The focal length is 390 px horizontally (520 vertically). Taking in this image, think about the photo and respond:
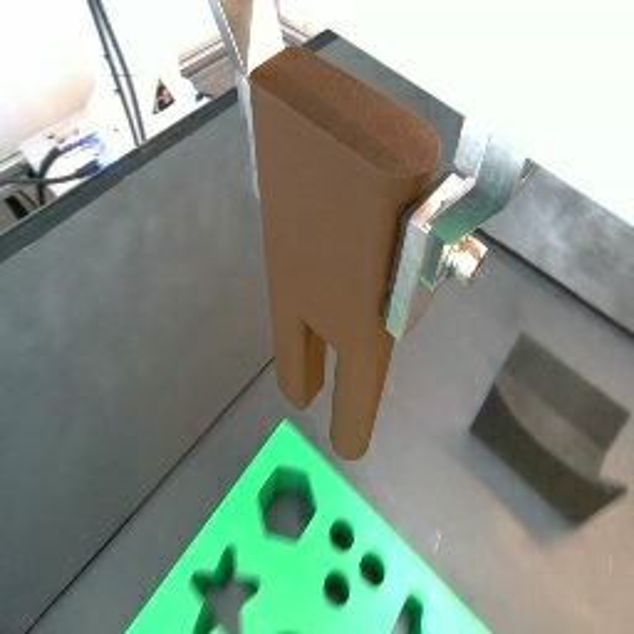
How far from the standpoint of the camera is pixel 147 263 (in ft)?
1.259

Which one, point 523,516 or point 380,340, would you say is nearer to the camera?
point 380,340

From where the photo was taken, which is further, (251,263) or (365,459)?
(251,263)

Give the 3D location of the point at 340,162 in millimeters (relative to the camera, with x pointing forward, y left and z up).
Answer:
(116, -9, 35)

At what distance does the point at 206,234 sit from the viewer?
41.6 cm

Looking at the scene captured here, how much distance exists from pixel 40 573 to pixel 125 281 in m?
0.207

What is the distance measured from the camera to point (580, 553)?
369 millimetres

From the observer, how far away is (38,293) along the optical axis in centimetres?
33.5

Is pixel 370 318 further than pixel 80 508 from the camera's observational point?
No

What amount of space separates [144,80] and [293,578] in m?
0.481

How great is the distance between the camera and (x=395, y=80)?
56.8 cm

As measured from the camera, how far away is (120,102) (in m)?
0.521

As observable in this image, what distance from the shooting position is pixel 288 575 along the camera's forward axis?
0.313 meters

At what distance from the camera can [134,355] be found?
0.378 metres

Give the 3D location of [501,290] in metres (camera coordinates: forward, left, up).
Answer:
(0.523, -0.260, 0.029)

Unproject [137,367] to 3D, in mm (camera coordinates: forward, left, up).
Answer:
(380, 169, -36)

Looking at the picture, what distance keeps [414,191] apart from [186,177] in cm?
34.6

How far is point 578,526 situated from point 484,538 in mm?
96

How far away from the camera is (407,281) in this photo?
4.78 inches

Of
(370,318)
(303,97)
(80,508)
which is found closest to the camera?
(303,97)

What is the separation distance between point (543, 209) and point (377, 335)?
48.8 cm

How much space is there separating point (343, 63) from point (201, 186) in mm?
241

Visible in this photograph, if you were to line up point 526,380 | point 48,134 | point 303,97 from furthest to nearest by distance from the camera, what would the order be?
1. point 48,134
2. point 526,380
3. point 303,97
